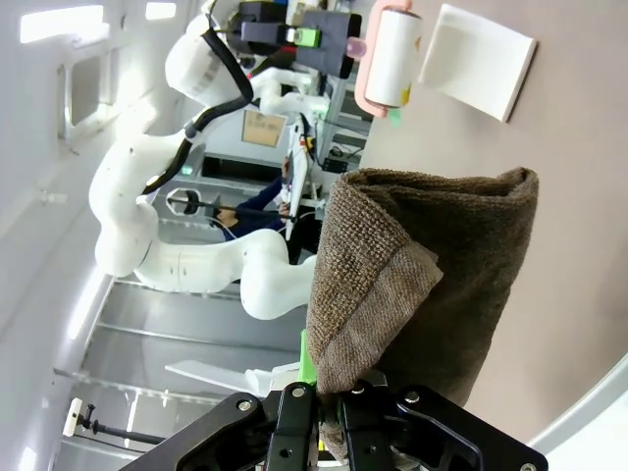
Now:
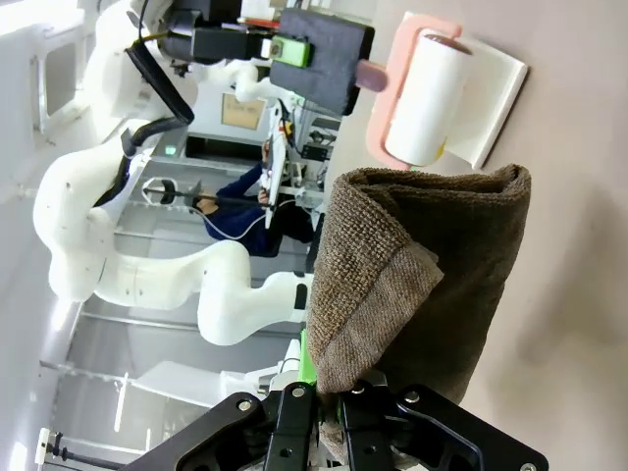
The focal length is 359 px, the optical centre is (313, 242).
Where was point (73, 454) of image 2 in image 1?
[105, 427]
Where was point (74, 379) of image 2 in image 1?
[87, 387]
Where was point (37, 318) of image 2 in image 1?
[54, 324]
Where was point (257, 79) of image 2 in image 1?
[281, 94]
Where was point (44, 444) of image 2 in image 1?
[75, 415]
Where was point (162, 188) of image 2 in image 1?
[185, 199]
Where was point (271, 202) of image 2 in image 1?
[292, 214]
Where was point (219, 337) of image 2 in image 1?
[261, 310]
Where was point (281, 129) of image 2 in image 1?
[302, 143]
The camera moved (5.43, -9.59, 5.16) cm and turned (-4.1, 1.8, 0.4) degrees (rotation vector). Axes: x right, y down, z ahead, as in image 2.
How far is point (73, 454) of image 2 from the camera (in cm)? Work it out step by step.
Same point in image 1: (105, 427)
Lens distortion: too large to triangulate
Depth by eye ≈ 47.5 cm
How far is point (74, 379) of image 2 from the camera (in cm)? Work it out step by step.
Same point in image 1: (87, 387)
Lens distortion: too large to triangulate
Depth by eye ≈ 253.2 cm
